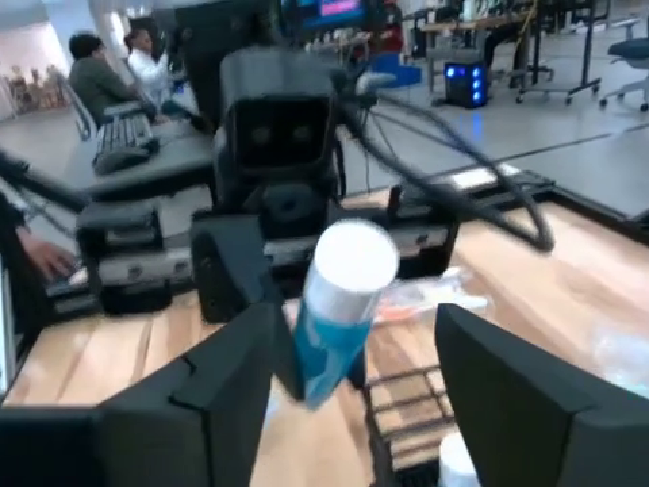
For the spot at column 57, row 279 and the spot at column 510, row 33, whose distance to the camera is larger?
The spot at column 510, row 33
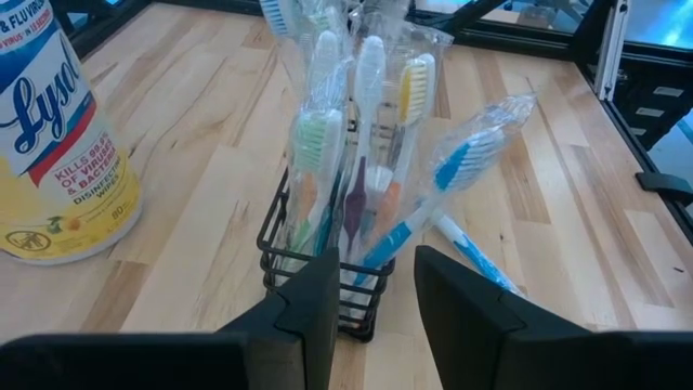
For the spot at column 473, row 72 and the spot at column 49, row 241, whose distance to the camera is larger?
The spot at column 473, row 72
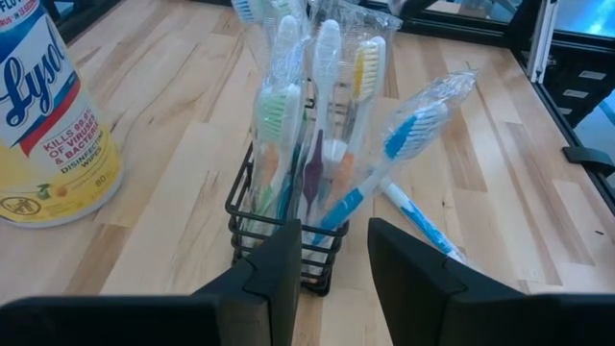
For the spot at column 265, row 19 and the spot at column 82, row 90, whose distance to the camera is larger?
The spot at column 82, row 90
